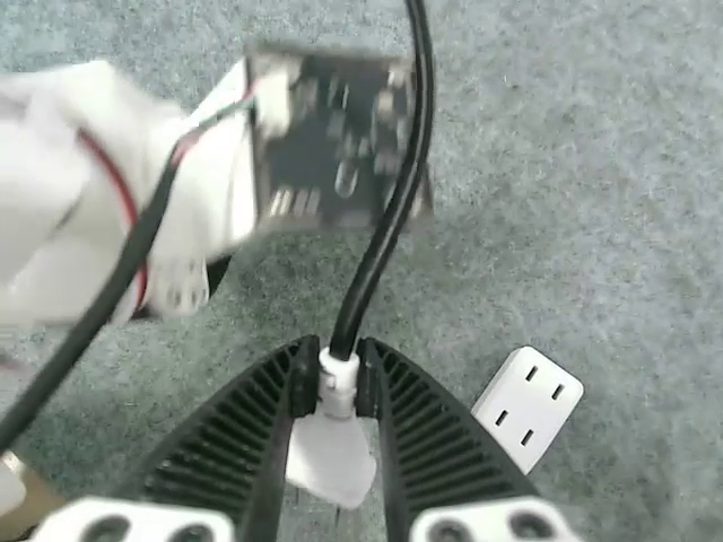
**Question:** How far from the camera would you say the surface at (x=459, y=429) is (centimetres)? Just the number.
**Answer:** 9.6

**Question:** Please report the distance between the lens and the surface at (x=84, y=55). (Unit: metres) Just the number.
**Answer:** 0.285

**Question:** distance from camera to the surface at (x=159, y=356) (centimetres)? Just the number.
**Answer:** 23.3

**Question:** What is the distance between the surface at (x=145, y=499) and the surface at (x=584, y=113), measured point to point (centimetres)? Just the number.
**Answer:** 27.3

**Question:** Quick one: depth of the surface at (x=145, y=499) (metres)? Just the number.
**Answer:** 0.077

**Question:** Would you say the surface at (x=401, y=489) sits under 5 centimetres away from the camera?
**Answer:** No

